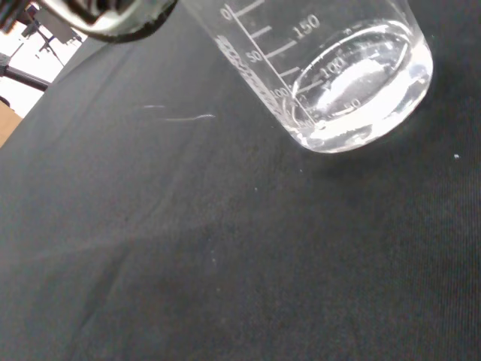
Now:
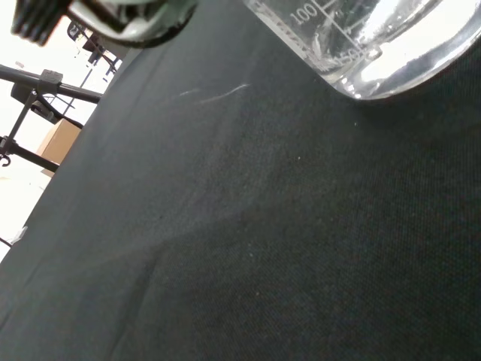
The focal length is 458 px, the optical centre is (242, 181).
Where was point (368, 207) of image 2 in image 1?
[305, 234]
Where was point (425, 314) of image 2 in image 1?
[334, 309]
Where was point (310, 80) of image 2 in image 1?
[267, 127]
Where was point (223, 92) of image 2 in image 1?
[189, 116]
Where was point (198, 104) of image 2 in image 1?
[164, 121]
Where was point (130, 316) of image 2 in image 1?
[98, 301]
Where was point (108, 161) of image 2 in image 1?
[63, 156]
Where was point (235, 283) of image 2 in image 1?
[199, 280]
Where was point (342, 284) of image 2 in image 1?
[282, 287]
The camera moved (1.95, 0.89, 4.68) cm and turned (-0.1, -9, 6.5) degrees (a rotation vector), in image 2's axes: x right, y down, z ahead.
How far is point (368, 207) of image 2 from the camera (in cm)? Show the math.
Same point in image 1: (305, 234)
Lens distortion: small
With the camera's turn undone = (305, 234) rotated by (0.1, 9, -6.5) degrees = (386, 223)
Disparity in x = 386 − 368 = 18 px
Pixels from centre = 386 − 242 = 144 px
Depth = (focal length × move right − pixels from centre × move ahead) ÷ disparity = (458 × 1.95 − 144 × 4.68) ÷ 18 = (893.1 − 673.92) ÷ 18 = 219.18 ÷ 18 = 12.2 cm
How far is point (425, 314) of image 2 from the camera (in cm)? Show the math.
Same point in image 1: (334, 309)
Lens distortion: small
With the camera's turn undone = (334, 309) rotated by (0.1, 9, -6.5) degrees = (427, 298)
Disparity in y = 298 − 314 = -16 px
Pixels from centre = 298 − 181 = 117 px
Depth = (focal length × move down − pixels from centre × move ahead) ÷ disparity = (458 × 0.89 − 117 × 4.68) ÷ (-16) = (407.62 − 547.56) ÷ (-16) = -139.94 ÷ (-16) = 8.7 cm
